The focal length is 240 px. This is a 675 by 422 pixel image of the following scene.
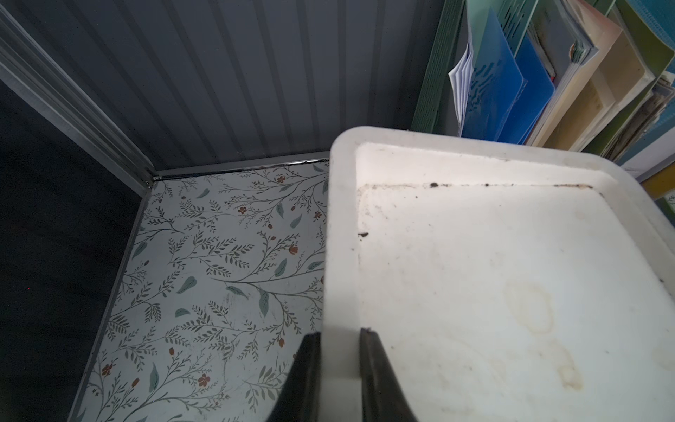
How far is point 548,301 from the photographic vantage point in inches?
4.83

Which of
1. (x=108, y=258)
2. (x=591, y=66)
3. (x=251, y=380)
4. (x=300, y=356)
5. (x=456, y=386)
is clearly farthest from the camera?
(x=108, y=258)

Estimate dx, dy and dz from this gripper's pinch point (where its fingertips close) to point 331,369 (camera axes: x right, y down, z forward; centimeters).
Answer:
(-0.2, -0.2, -1.8)

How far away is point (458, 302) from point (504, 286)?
0.091ft

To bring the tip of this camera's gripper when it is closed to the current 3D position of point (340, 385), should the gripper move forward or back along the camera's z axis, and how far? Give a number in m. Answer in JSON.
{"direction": "back", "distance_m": 0.020}

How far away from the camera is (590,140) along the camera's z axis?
0.272m

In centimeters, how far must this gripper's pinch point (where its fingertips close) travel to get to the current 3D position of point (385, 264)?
4.7

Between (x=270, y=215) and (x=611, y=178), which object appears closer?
(x=611, y=178)

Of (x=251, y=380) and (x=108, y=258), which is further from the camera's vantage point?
(x=108, y=258)

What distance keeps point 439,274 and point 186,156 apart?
571mm

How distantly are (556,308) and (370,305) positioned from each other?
0.097m

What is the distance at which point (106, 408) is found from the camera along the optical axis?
1.033 feet

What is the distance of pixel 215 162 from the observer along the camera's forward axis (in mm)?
547

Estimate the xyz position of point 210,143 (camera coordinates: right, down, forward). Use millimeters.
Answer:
(-268, -134, 503)

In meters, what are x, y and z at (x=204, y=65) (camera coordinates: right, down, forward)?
(-0.211, -0.217, 0.377)

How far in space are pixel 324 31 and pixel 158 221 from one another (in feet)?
1.415

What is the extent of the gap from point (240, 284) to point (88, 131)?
36.8cm

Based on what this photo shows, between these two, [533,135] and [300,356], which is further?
[533,135]

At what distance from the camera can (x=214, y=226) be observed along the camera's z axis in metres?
0.438

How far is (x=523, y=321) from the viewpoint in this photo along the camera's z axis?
117 millimetres

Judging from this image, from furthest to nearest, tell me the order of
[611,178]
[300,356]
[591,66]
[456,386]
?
1. [591,66]
2. [611,178]
3. [456,386]
4. [300,356]

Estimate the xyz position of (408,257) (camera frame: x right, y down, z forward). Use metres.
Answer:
(0.040, 0.024, 0.131)

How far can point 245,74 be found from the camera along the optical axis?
397 mm

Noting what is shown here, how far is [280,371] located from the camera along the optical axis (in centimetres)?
32.4

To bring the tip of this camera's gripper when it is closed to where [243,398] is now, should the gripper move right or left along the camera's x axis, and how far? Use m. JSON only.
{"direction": "left", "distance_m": 0.123}

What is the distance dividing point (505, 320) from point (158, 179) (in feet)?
2.022

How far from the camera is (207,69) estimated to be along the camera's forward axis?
0.383 m
